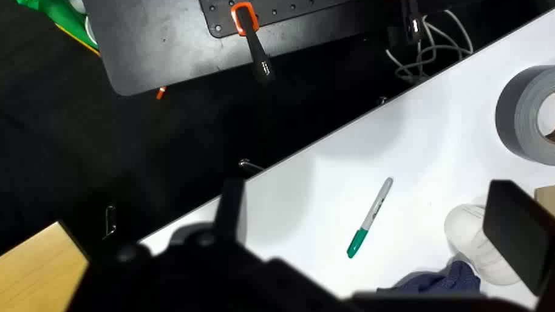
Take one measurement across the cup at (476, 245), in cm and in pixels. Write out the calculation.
Physical span ≈ 11.9 cm
Edges: (457, 206), (495, 284)
Apparent span = √((495 − 457)² + (284 − 206)²) = 87 px
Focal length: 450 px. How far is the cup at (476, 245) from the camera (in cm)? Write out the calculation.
Distance = focal length × physical span / apparent span = 450 × 11.9 / 87 = 61.6 cm
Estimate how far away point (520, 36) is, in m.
0.652
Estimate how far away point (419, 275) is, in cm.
69.0
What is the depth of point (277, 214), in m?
0.659
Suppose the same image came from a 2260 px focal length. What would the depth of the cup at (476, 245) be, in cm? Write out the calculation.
Distance = focal length × physical span / apparent span = 2260 × 11.9 / 87 = 309.1 cm
